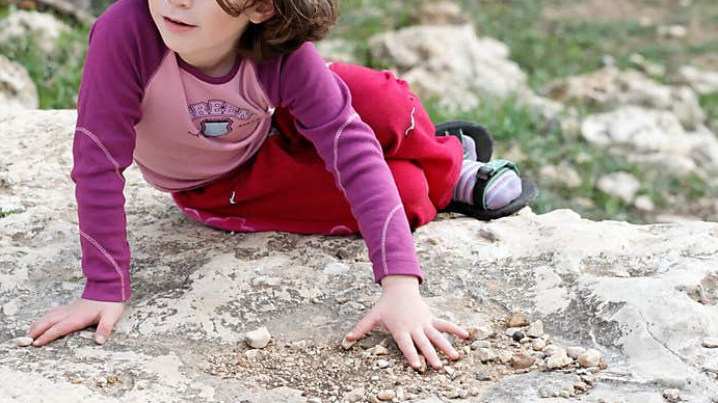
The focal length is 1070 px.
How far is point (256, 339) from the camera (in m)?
2.275
